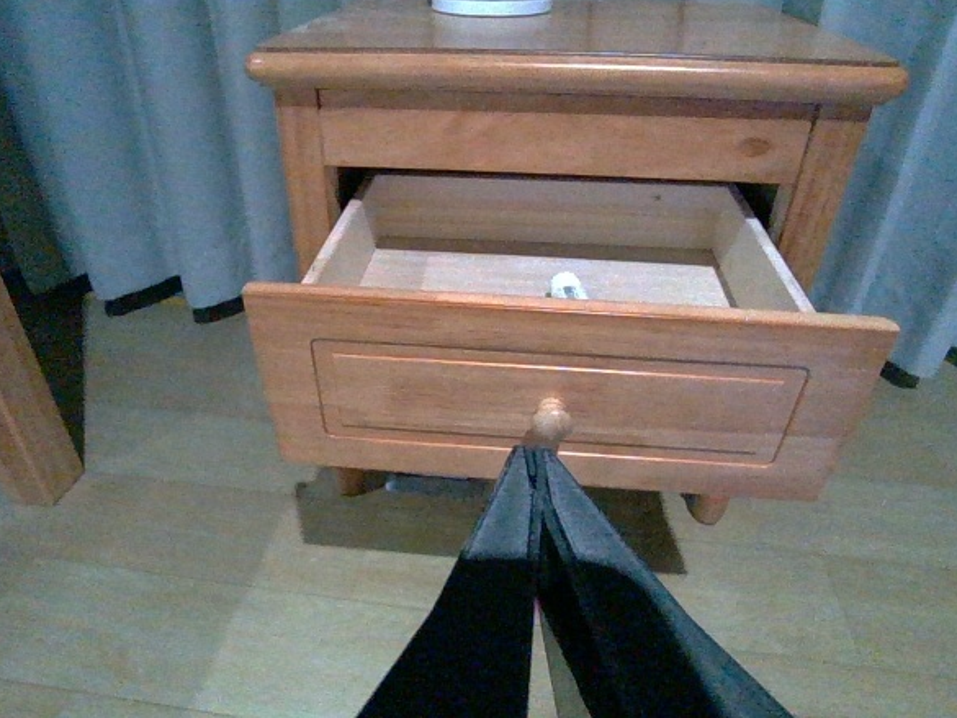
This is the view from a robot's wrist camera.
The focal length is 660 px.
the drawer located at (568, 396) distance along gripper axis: 24.9 cm.
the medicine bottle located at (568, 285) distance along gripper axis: 40.4 cm.
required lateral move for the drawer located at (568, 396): Right.
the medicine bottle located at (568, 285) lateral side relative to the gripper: Right.
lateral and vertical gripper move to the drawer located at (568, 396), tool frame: Right by 5.3 cm, down by 16.2 cm.
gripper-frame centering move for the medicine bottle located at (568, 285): Right by 7.4 cm, down by 16.2 cm.
